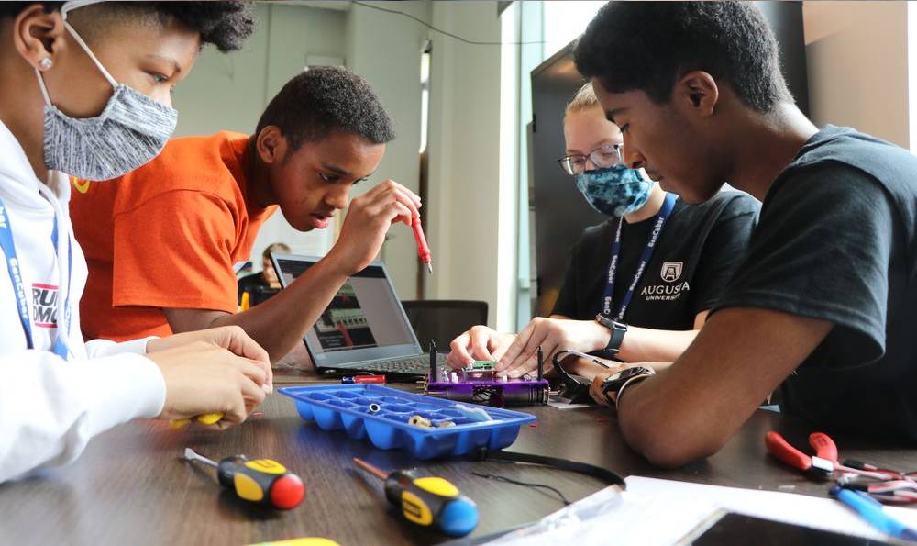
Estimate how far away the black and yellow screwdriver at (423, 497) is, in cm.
42.5
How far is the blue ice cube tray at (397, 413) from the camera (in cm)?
67.3
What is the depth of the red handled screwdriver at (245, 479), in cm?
46.5
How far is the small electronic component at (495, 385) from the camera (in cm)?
93.6
